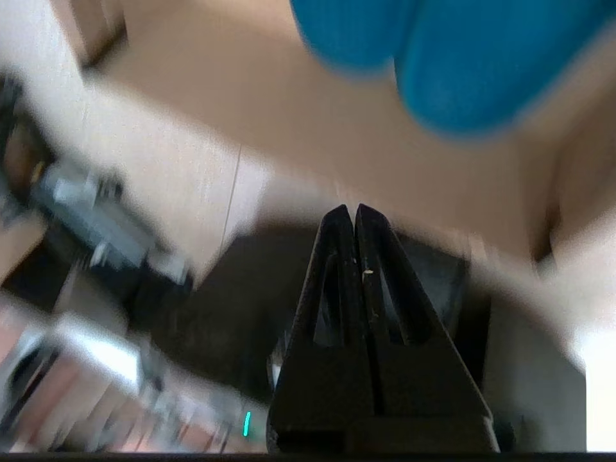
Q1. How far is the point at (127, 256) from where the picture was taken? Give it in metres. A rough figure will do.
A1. approximately 0.78 m

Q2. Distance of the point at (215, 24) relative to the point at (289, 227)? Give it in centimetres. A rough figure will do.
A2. approximately 28 cm

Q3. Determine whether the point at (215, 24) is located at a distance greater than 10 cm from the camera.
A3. yes

